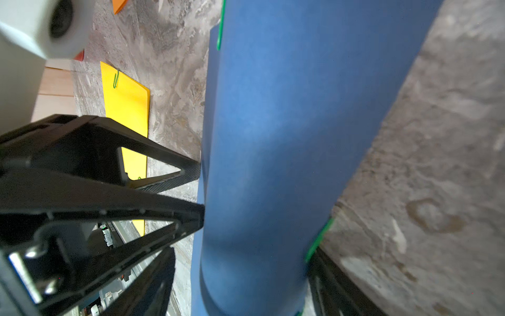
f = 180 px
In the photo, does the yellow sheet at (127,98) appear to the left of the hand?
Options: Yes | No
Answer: Yes
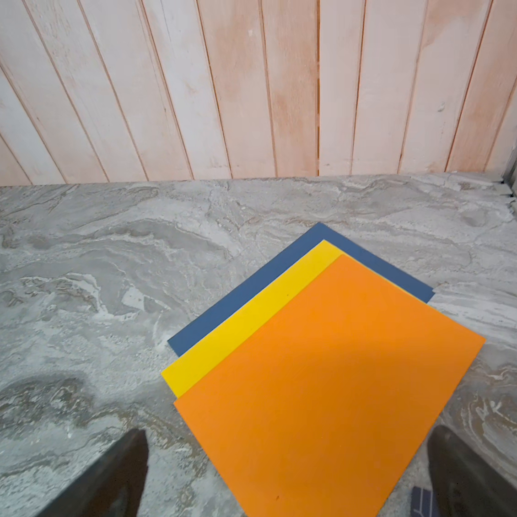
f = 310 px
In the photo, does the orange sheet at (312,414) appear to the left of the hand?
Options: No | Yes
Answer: No
